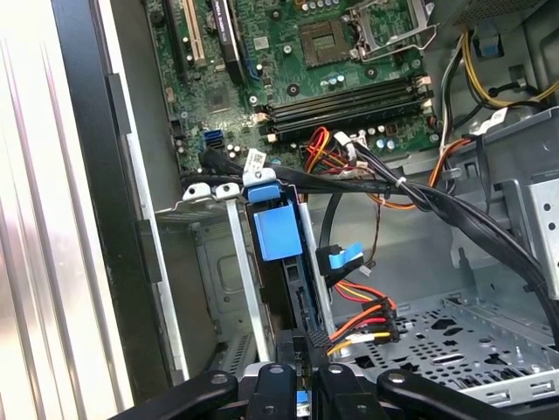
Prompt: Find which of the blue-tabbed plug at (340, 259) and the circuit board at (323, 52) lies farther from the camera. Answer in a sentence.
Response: The circuit board, it's more distant.

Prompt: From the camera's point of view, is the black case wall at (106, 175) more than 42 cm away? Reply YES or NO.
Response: NO.

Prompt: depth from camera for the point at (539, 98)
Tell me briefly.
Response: Roughly 28.0 cm from the viewpoint.

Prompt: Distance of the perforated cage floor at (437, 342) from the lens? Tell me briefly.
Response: 25.6 cm.

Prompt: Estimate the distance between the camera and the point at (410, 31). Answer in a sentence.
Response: The point at (410, 31) sits about 30.6 cm away.

